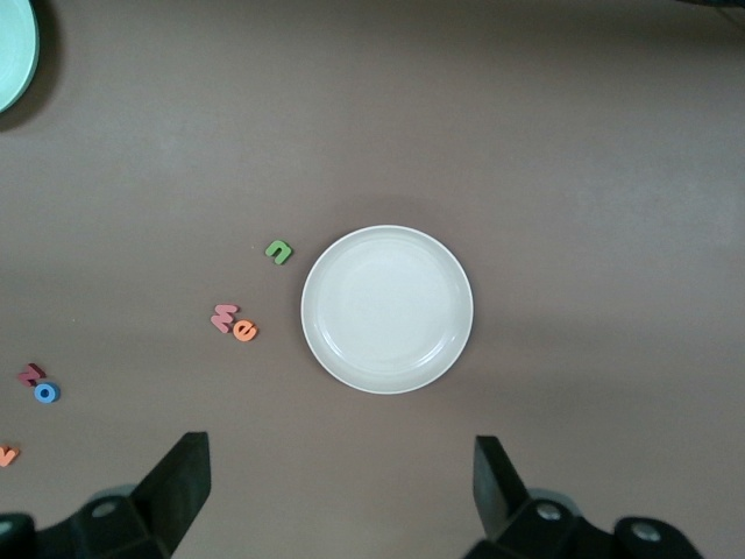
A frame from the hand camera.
Does the plate seen at [387, 308] lie on the left-hand or right-hand side of the gripper? Answer: right
